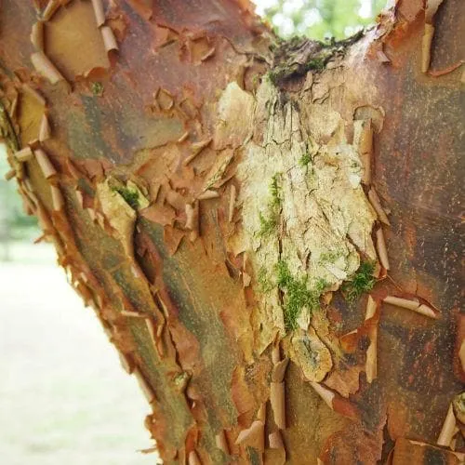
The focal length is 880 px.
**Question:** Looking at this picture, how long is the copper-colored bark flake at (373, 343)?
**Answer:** 5 cm

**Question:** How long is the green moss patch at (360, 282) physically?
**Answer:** 3 cm

